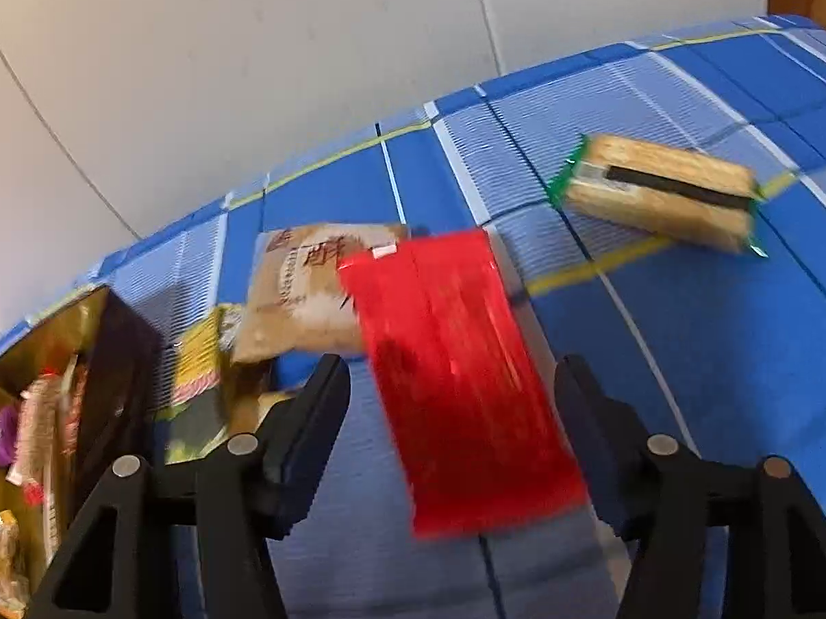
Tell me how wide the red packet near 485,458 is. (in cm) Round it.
5 centimeters

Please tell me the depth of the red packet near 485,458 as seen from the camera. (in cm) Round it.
Estimated at 13 centimeters.

